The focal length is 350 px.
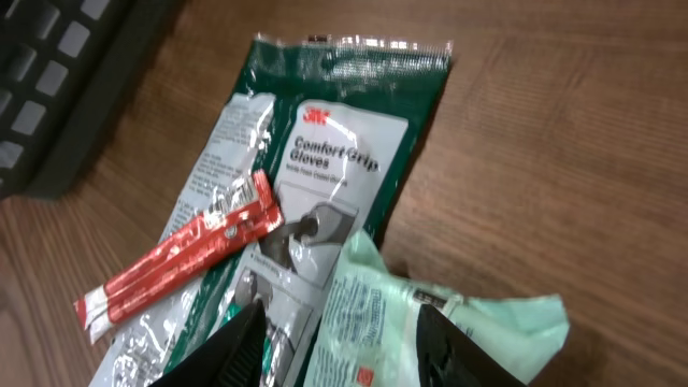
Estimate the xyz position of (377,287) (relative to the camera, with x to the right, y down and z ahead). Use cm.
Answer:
(1.3, 3.3, 12.0)

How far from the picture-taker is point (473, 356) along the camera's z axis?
0.065 m

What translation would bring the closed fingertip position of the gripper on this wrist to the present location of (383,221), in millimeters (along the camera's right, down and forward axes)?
(20, -21, 67)

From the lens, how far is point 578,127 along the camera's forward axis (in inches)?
5.33

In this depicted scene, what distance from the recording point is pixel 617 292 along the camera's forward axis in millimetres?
115

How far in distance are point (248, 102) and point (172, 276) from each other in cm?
11.0

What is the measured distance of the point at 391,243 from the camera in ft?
0.515

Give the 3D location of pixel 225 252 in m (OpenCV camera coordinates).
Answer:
(-0.060, 0.031, 0.181)

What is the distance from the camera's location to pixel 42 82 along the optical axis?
270mm

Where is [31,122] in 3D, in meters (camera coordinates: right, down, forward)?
(-0.244, -0.056, 0.273)

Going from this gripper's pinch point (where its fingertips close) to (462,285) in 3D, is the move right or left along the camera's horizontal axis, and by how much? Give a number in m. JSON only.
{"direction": "right", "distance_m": 0.049}

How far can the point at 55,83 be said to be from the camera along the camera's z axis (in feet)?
0.907

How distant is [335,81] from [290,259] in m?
0.100

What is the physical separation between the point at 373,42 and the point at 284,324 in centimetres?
15.6

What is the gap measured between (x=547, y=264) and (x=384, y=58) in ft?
0.416

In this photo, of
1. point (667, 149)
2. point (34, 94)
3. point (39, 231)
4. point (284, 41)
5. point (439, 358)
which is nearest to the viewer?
point (439, 358)

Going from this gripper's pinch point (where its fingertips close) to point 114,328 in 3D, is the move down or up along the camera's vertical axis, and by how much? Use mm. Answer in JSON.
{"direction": "down", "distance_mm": 47}

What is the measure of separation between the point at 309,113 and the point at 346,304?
0.102m

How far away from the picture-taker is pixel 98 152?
312 mm

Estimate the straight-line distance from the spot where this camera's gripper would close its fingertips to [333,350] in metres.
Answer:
0.037

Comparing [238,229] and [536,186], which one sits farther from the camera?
[238,229]

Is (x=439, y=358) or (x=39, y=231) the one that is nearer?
(x=439, y=358)

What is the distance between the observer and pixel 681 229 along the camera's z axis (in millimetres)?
112

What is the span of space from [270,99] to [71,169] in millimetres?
232

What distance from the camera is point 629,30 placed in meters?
0.137

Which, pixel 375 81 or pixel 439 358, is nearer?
pixel 439 358

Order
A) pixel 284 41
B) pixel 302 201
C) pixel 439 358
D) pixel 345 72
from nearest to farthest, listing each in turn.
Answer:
pixel 439 358, pixel 302 201, pixel 345 72, pixel 284 41
